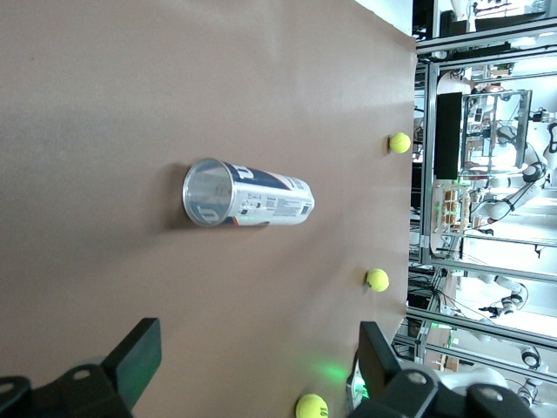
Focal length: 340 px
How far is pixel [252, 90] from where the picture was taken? 49.0 cm
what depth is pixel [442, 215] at 221.0 cm
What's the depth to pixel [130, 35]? 32.3 cm
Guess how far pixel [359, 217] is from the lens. 93.1 cm
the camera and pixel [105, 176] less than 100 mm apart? no
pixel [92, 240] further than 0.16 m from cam yes
